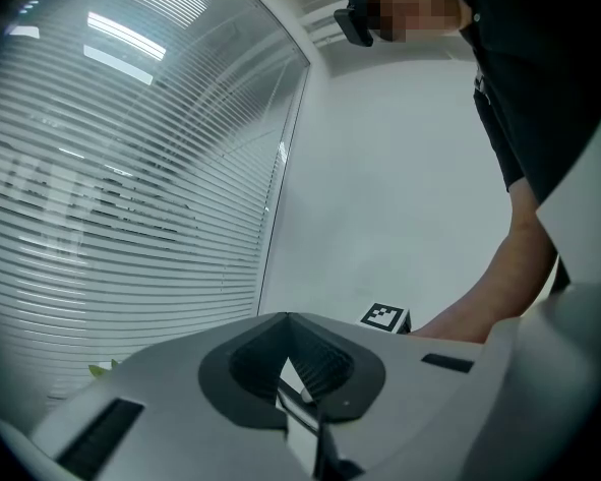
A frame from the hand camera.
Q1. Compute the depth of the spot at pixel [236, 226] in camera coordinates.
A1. 49.7 cm

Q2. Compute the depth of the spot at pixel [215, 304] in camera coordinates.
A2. 43.5 cm

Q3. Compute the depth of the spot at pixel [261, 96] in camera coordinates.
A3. 48.9 cm

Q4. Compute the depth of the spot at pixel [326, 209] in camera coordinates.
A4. 61.1 cm

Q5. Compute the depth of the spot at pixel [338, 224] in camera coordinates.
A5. 59.1 cm

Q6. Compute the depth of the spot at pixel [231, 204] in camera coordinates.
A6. 47.0 cm

